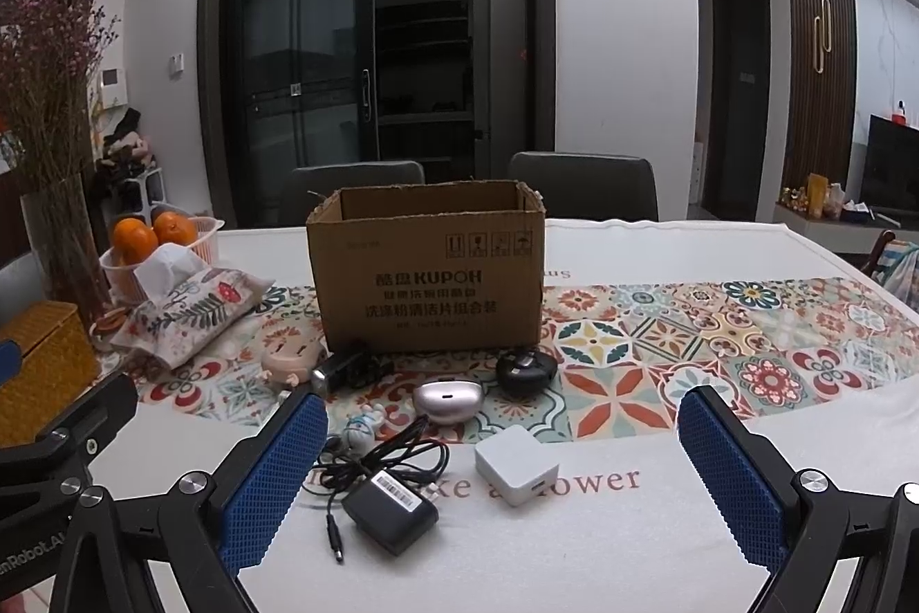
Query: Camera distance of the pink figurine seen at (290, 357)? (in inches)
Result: Somewhere near 14.7 inches.
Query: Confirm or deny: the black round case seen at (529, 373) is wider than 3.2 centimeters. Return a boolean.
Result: True
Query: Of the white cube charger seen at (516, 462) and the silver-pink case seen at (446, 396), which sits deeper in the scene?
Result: I'd go with the silver-pink case.
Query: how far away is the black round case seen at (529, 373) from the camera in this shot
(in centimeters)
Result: Approximately 37.8 centimeters.
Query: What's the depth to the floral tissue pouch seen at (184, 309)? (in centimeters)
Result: The floral tissue pouch seen at (184, 309) sits about 41.0 centimeters away.
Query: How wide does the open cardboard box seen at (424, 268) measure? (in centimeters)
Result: Approximately 22.6 centimeters.
